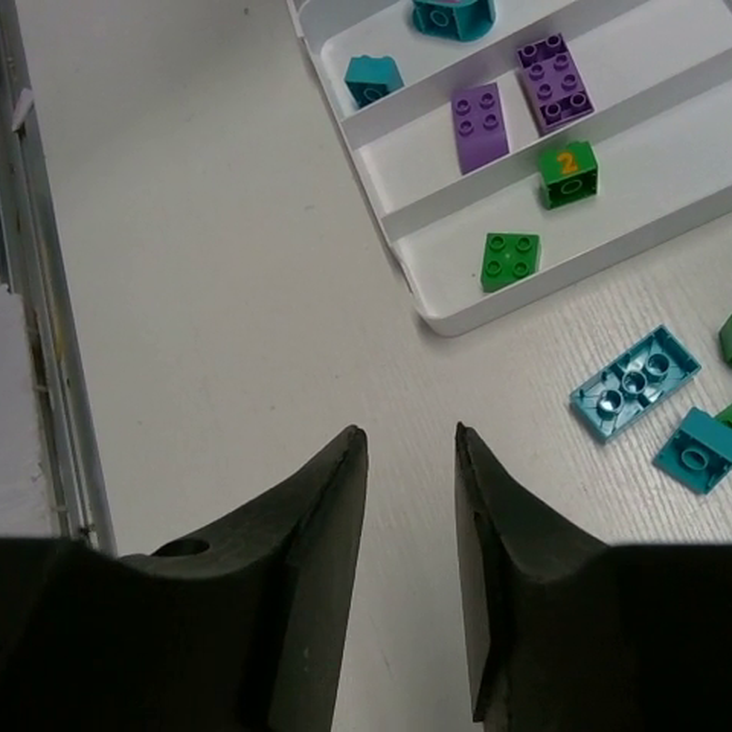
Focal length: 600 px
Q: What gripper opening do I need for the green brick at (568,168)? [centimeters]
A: 3.2
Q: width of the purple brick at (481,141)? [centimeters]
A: 3.1
